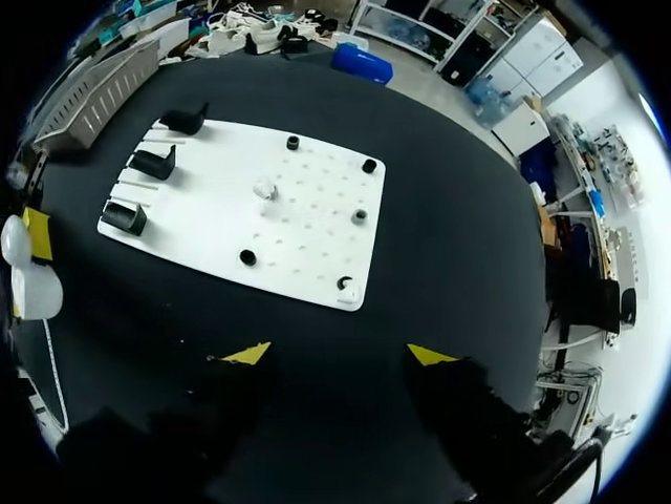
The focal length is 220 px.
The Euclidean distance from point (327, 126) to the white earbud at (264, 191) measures 12.4 centimeters.
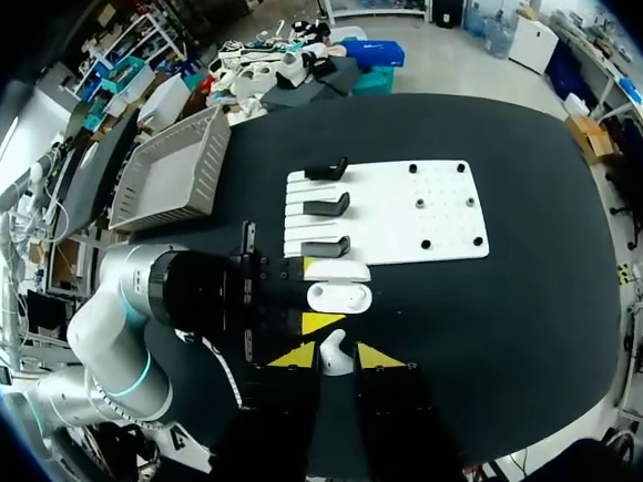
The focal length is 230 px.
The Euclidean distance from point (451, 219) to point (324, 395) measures 31.1 centimeters.
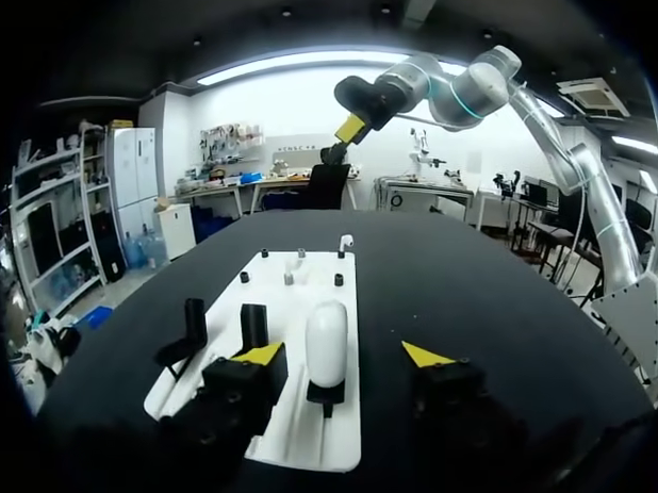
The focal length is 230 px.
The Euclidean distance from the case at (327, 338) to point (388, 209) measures 233.7 centimeters.
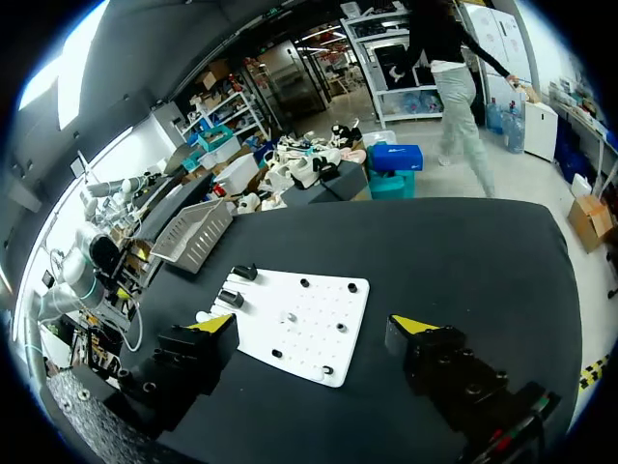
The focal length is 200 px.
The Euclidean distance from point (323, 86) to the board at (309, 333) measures 571.2 centimeters.
